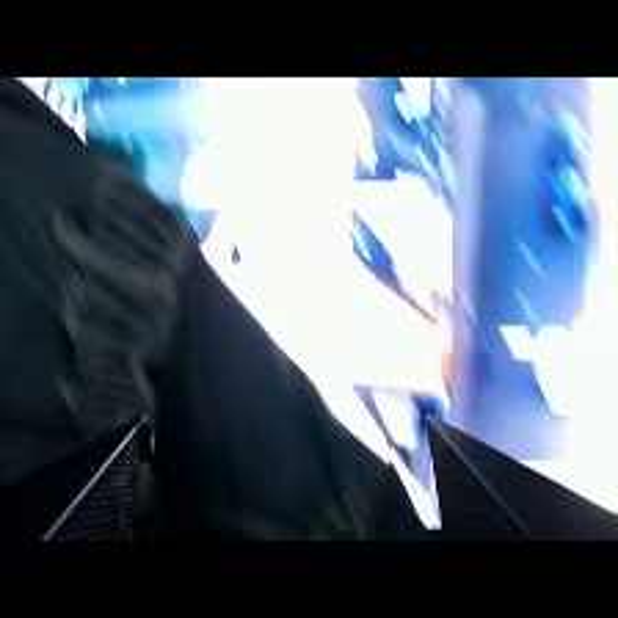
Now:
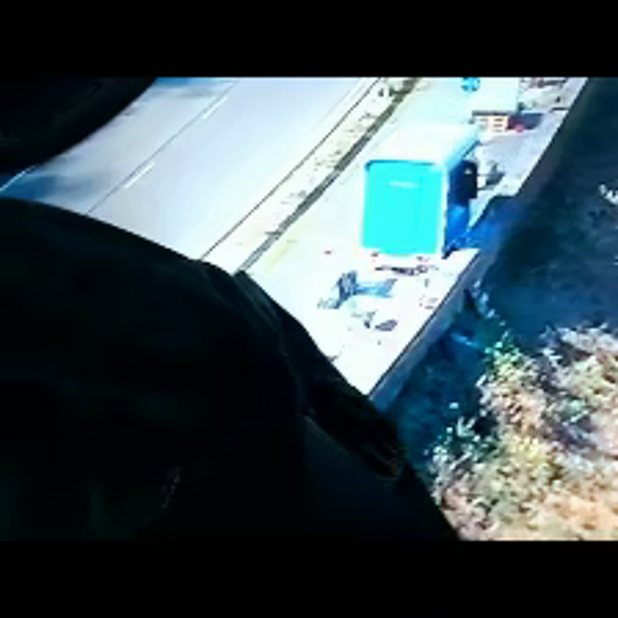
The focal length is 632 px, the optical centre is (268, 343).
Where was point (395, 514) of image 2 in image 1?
on the gripper
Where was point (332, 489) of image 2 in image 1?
on the gripper
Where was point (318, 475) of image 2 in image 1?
on the gripper
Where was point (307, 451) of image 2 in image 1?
on the gripper
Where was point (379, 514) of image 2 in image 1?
on the gripper
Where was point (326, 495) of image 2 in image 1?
on the gripper
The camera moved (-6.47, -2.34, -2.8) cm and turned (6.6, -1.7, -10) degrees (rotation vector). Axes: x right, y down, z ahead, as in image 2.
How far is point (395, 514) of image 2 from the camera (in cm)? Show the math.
Match in image 1: it moves with the camera, so can't triangulate
Depth ≈ 10.7 cm
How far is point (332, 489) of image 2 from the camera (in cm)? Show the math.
Match in image 1: it moves with the camera, so can't triangulate
Depth ≈ 11.5 cm
